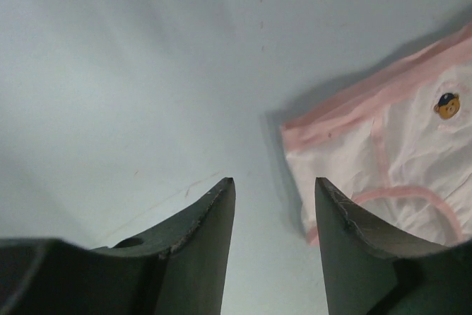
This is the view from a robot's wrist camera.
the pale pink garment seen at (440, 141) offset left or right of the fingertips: right 14.0 centimeters
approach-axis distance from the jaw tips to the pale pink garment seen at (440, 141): 8.6 centimeters
